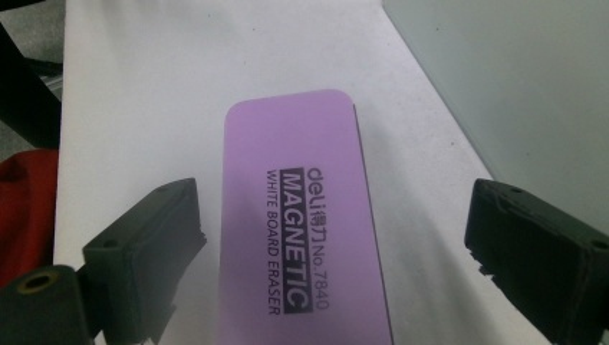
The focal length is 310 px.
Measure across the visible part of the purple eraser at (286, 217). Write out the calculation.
Physical span ≈ 4.8 cm
Opposite edges: (223, 217), (371, 217)
Span in the image = 371 - 223 = 148 px
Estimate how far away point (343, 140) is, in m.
0.111
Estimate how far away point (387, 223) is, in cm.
12.5
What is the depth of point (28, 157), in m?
0.292
